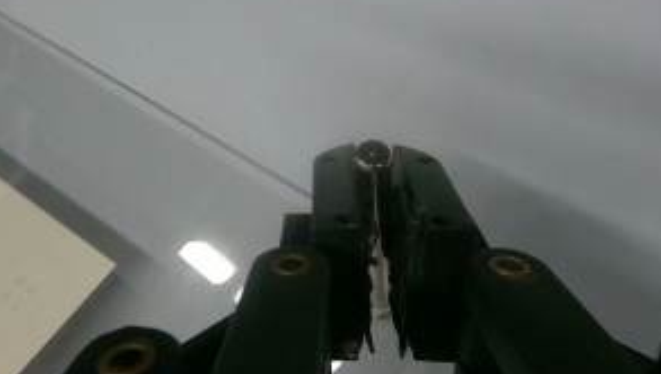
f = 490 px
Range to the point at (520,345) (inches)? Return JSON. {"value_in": 2.3}
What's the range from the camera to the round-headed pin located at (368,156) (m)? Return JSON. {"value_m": 0.105}
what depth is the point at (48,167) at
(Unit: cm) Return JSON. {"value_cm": 19.9}
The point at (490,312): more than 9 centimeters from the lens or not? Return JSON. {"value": false}
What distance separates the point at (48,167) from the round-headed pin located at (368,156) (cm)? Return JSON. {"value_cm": 15.6}
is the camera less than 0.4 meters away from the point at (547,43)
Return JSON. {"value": true}
